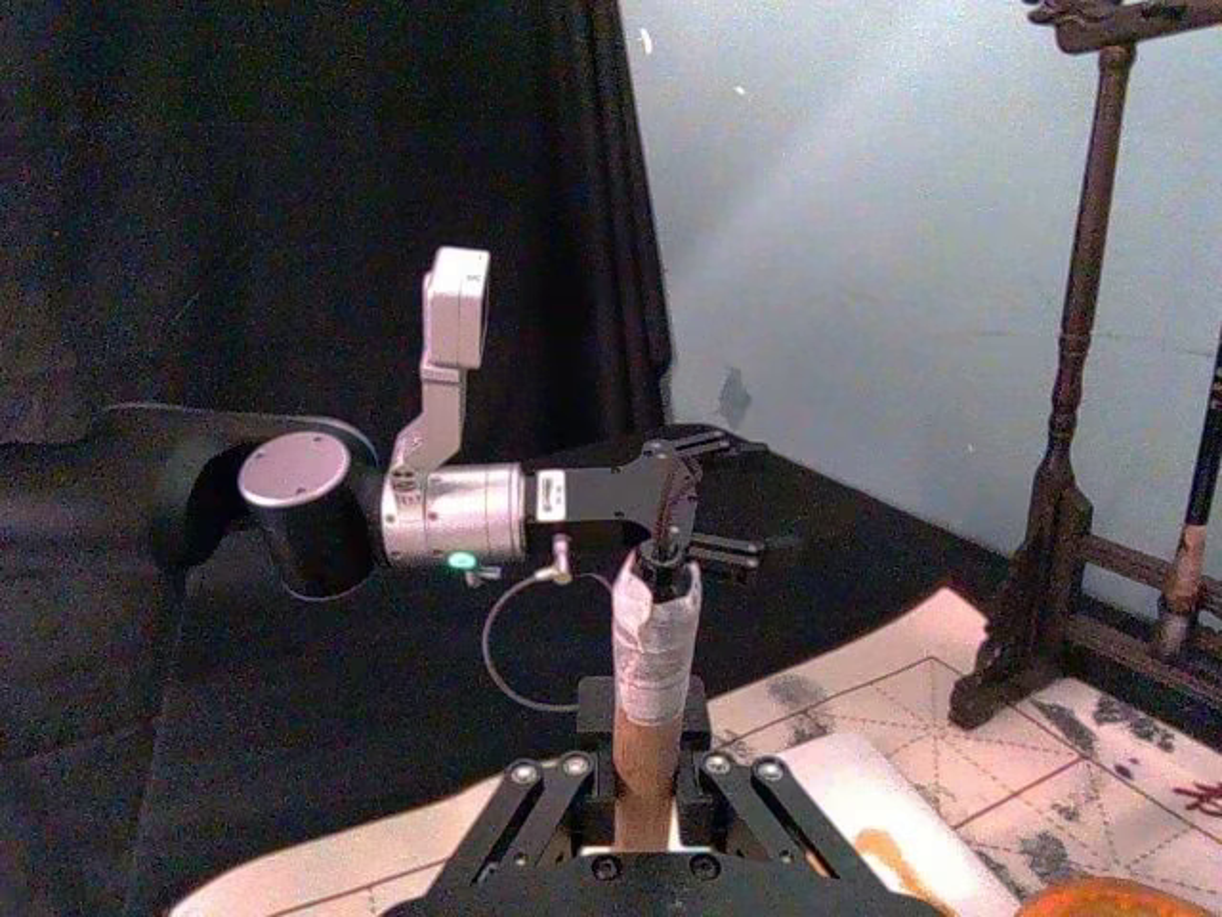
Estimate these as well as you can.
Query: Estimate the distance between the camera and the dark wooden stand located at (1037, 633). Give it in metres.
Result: 0.405 m
